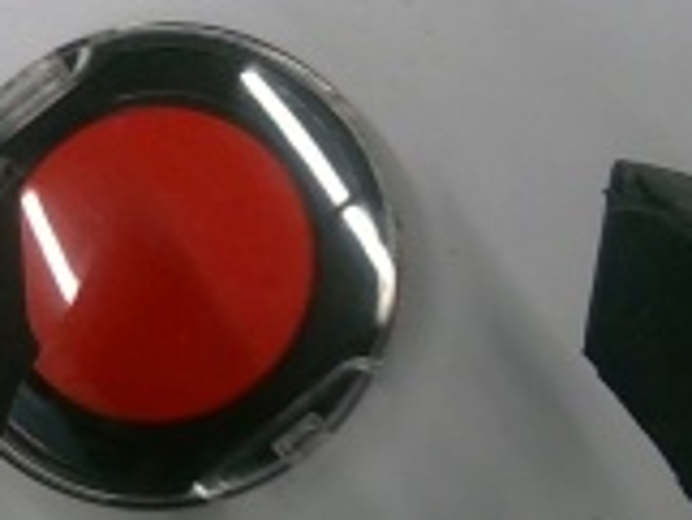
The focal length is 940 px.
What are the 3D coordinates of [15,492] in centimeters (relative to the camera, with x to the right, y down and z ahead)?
(-4.3, 3.0, 11.9)

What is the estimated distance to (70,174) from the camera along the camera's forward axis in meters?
0.12

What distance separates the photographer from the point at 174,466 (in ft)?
0.37

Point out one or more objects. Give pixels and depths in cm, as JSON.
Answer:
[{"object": "button", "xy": [174, 255], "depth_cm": 11.7}]

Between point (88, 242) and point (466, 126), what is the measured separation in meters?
0.05

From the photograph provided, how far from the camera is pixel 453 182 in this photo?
0.13 meters

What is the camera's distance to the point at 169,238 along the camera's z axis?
118 millimetres

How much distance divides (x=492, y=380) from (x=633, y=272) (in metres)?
0.03

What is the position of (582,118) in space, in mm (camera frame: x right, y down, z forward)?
(31, -19, 128)

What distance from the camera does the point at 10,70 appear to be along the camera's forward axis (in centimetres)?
12.8

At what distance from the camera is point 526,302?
12.4 centimetres

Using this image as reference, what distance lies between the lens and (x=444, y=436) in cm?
12.1

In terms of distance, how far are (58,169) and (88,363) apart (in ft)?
0.08

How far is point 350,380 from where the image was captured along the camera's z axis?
0.382 ft
